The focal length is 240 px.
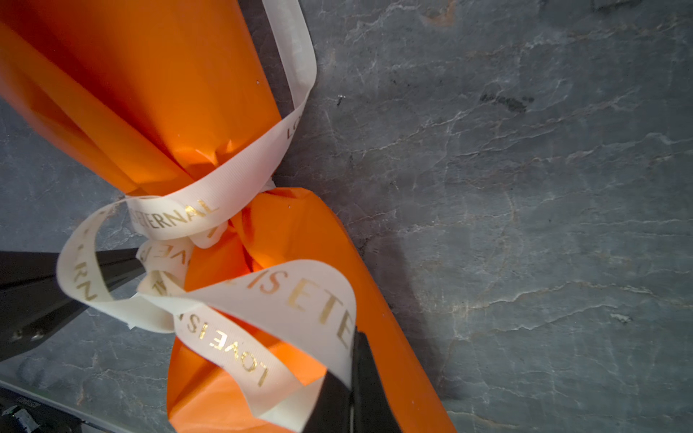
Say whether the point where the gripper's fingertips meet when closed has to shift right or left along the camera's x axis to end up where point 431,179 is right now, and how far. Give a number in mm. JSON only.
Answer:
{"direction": "right", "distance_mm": 55}

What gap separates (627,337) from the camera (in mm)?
151

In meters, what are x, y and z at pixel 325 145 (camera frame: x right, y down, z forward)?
(-0.018, -0.043, 0.176)

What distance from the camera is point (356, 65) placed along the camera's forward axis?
6.34 inches

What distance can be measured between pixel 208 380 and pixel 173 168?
0.11 meters

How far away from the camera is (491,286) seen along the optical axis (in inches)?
6.50

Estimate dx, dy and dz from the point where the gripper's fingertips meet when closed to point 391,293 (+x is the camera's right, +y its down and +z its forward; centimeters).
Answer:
(3.2, 0.9, 8.9)

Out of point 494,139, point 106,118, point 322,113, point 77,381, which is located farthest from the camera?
point 77,381

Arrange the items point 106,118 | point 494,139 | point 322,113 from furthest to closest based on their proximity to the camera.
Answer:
1. point 322,113
2. point 494,139
3. point 106,118

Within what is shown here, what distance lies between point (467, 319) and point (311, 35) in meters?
0.21

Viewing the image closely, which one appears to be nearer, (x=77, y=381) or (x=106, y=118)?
(x=106, y=118)

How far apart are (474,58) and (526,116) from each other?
0.145ft

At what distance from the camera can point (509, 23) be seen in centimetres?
13.7

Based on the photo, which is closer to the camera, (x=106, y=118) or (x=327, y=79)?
(x=106, y=118)

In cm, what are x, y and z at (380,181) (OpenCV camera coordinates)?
(2.1, -1.8, 17.1)

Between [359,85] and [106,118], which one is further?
[359,85]

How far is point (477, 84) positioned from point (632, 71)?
2.97 inches

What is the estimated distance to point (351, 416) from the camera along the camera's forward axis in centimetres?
6.2

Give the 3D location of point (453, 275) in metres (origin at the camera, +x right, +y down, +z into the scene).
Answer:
(0.072, 0.043, 0.170)

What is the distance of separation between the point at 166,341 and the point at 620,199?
39.3 centimetres

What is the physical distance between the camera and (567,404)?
16.7 centimetres

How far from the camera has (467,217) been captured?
161 mm

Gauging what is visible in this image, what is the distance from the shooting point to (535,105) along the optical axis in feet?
0.46

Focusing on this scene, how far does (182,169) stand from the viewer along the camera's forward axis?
12.8 centimetres

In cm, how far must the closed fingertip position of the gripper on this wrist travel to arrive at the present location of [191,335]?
7.6

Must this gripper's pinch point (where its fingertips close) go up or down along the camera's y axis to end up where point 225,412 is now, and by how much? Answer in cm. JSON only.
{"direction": "down", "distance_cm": 5.5}

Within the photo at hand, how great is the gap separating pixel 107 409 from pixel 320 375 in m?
0.39
